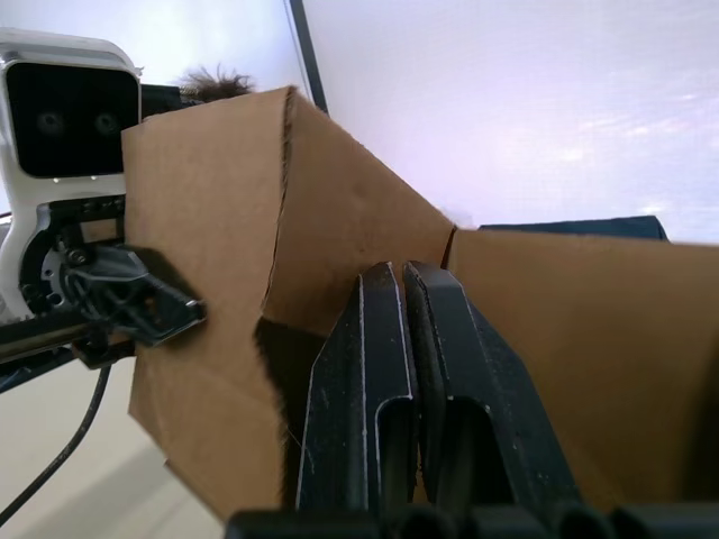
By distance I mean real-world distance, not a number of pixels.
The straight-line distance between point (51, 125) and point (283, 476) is 138 millimetres.
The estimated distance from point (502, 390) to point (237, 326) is 54 millimetres.
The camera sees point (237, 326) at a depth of 91 millimetres.
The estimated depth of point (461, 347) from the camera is 66 millimetres.
